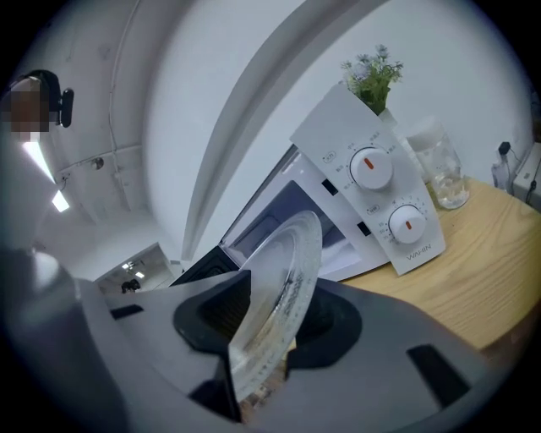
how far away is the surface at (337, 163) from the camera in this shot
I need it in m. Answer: Roughly 0.116 m.
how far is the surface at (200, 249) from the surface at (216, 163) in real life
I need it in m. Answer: Roughly 1.386 m.
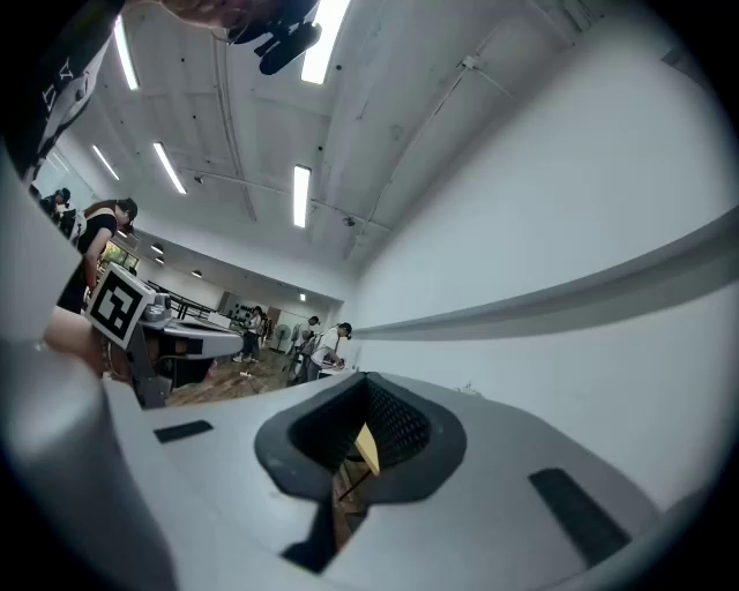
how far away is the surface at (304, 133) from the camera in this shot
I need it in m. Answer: Roughly 1.696 m.
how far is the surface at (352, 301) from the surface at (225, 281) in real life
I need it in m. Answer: Roughly 4.134 m.
